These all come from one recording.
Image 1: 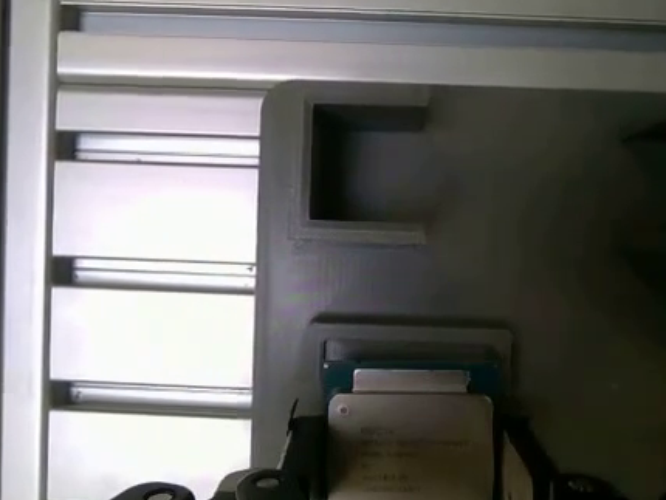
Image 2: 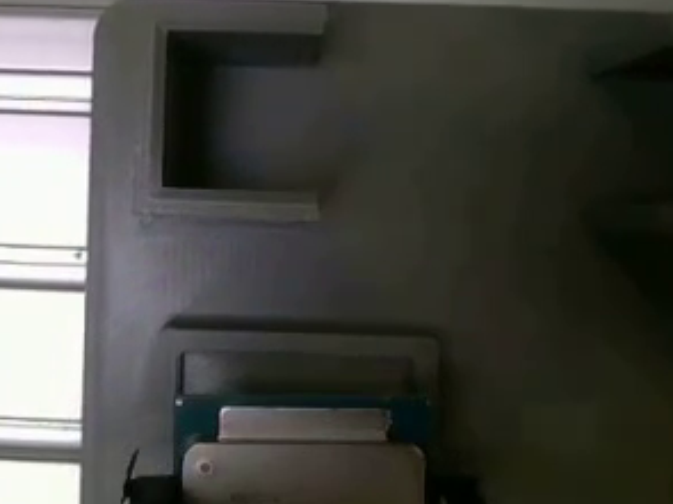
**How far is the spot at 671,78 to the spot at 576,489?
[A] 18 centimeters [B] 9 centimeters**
[B]

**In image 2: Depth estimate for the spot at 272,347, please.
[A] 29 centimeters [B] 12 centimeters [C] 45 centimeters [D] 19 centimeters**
[D]

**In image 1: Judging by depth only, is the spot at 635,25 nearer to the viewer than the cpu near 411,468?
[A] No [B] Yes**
[A]

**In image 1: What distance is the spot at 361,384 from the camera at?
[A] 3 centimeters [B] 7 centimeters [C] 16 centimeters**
[C]

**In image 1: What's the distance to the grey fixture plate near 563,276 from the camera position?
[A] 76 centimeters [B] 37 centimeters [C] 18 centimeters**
[C]

